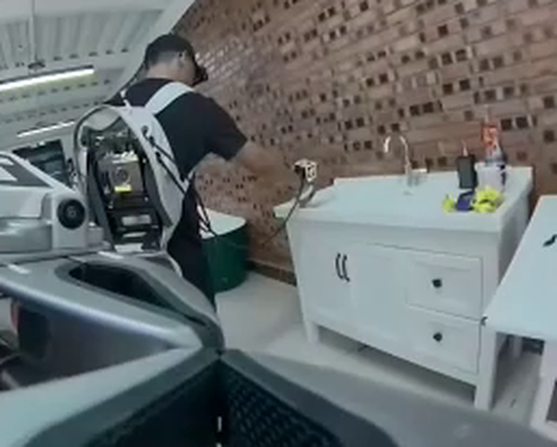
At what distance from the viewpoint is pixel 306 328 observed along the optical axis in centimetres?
175.8

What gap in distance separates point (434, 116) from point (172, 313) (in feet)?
4.97

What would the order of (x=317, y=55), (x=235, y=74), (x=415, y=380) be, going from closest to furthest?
(x=415, y=380) → (x=317, y=55) → (x=235, y=74)

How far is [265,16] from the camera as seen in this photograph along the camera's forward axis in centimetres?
181.2

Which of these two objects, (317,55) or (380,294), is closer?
(380,294)

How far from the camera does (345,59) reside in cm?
155.4

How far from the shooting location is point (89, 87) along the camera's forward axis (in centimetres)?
364.4

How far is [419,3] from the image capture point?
1187 millimetres

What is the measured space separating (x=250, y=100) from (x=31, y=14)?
1967 millimetres

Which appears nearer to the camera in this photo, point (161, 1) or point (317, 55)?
point (317, 55)

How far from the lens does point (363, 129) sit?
5.392 feet

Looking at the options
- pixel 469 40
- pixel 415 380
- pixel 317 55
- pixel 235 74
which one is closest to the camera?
pixel 469 40

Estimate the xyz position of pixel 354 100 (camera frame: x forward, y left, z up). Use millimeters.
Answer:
(1615, -401, 616)

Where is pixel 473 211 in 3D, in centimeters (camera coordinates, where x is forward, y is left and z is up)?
(94.9, -58.9, 2.5)

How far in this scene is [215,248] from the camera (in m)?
2.57

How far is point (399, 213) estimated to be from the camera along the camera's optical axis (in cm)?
111.6

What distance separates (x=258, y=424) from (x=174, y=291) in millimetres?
67

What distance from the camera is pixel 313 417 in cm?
7.3

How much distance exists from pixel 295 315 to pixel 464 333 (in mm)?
1147

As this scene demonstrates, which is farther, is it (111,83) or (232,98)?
(111,83)

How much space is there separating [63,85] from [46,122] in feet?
1.78

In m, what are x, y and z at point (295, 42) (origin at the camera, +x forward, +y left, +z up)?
(1.731, -0.126, 1.033)

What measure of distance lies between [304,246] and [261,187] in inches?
38.98
